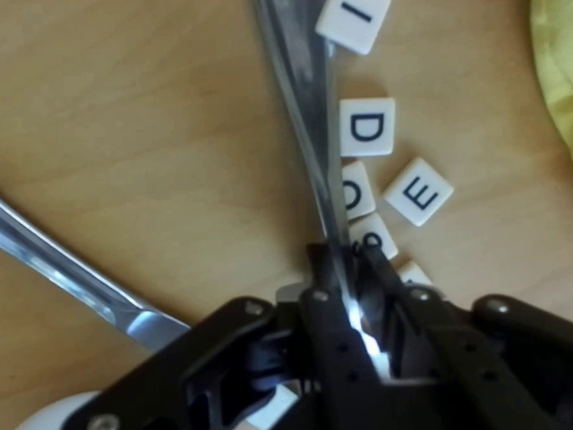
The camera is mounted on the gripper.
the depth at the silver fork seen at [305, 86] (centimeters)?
15.2
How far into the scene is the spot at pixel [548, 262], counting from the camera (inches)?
7.5
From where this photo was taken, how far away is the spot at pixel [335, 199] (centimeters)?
16.4
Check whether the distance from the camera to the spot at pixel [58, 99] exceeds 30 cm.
nope
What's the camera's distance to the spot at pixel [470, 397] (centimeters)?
8.5
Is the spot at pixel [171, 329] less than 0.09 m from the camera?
nope
